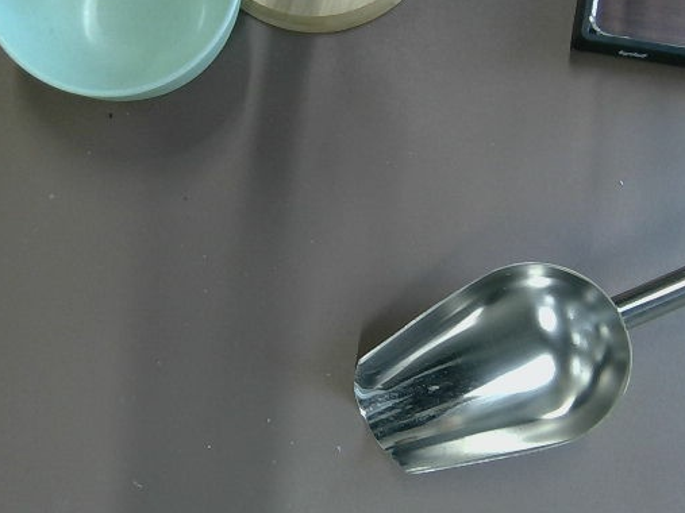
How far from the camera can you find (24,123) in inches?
14.61

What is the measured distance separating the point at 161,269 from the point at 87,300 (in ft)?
0.153

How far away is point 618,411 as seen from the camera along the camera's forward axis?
0.357m

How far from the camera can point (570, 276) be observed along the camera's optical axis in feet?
1.031

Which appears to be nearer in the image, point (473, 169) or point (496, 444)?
point (496, 444)

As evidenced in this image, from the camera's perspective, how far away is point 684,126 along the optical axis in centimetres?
36.3

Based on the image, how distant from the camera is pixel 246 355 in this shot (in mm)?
363

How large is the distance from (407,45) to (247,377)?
0.706 feet

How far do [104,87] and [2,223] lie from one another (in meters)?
0.105

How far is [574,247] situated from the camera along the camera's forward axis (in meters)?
0.361

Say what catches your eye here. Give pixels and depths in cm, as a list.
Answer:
- shiny scoop (496,365): 33.8 cm
- green bowl (112,14): 36.7 cm

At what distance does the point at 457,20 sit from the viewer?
36.8 centimetres

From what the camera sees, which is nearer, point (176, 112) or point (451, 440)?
point (451, 440)

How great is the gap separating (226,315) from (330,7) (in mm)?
186

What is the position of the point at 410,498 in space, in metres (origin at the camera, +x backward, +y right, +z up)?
(-0.358, 0.039, -0.141)

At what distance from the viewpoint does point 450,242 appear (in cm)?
36.3

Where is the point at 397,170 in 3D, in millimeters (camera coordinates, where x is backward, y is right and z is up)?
(-365, 32, 50)
